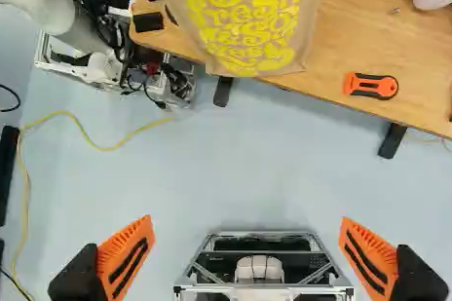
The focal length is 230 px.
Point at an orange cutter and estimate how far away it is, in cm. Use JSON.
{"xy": [380, 87], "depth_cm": 48.6}
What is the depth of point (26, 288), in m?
1.401
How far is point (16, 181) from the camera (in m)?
1.358
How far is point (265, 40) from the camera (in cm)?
38.3
